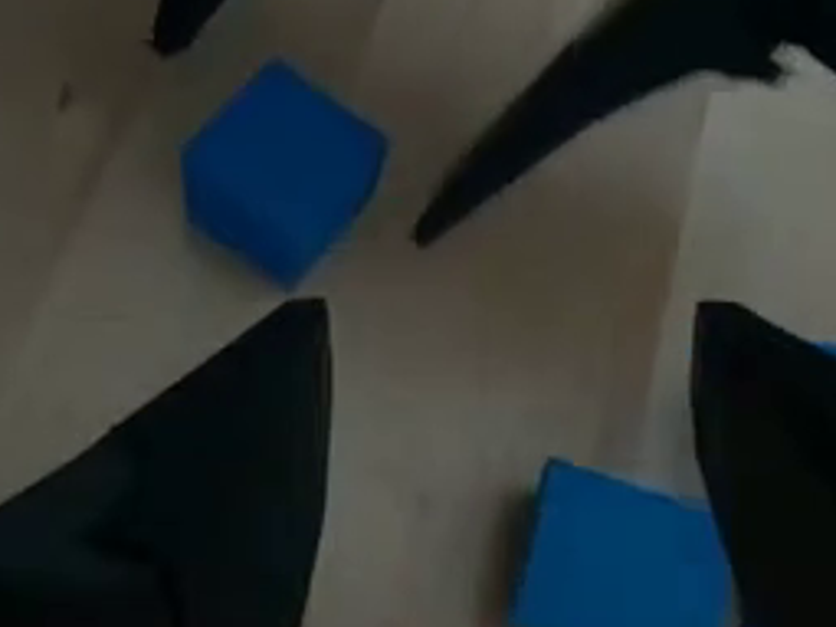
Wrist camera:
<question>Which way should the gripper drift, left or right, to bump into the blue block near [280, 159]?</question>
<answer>left</answer>
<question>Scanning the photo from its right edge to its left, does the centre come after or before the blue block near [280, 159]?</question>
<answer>before</answer>
